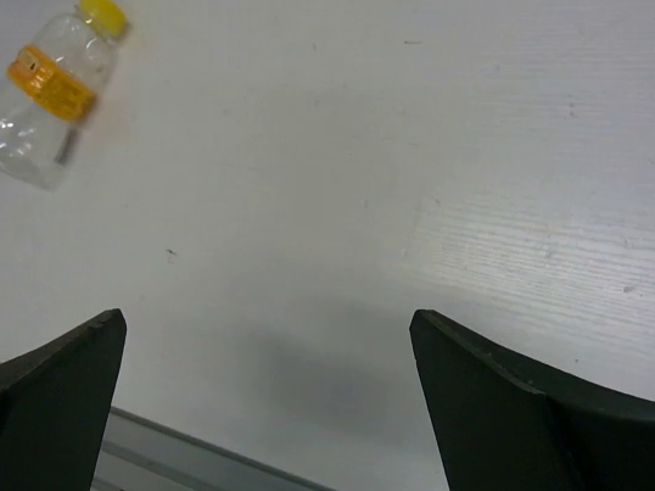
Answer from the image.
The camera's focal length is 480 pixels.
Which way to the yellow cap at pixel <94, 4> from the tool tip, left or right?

Left.

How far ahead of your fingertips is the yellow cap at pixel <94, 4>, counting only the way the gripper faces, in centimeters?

~27.4 cm.

